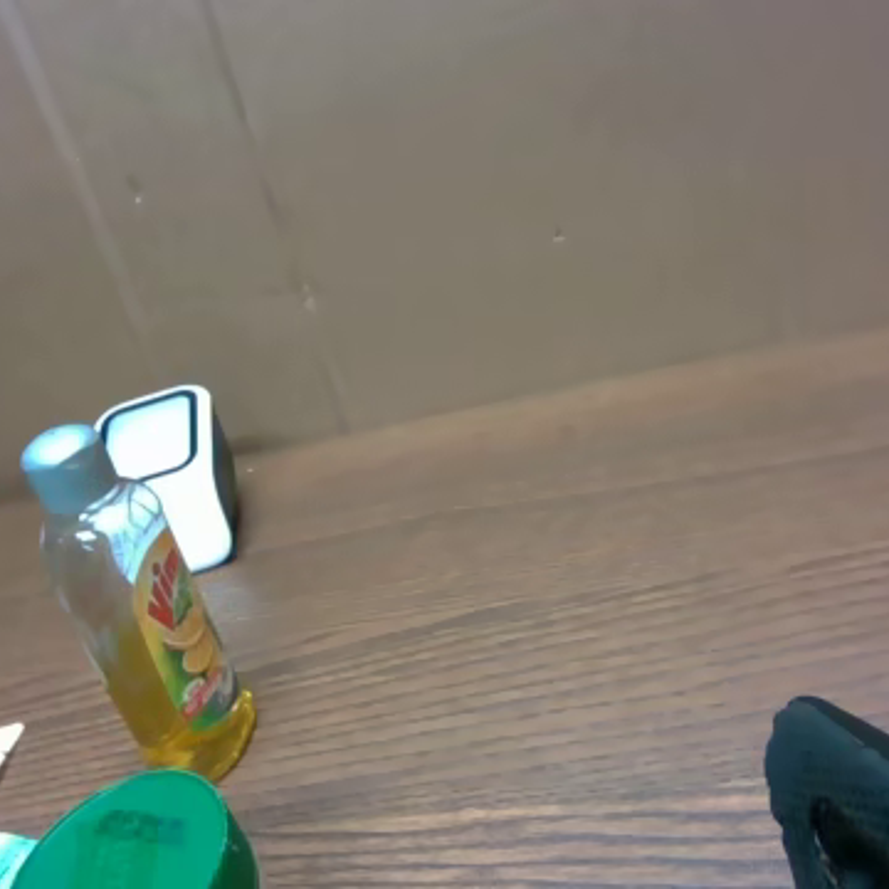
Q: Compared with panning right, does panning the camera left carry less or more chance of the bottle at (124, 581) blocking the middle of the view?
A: more
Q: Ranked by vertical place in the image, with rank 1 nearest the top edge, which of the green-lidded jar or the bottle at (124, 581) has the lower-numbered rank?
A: the bottle
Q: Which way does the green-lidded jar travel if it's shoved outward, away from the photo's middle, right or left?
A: left
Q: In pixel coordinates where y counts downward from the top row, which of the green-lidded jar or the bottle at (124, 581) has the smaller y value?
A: the bottle
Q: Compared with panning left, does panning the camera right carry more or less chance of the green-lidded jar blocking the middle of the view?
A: less
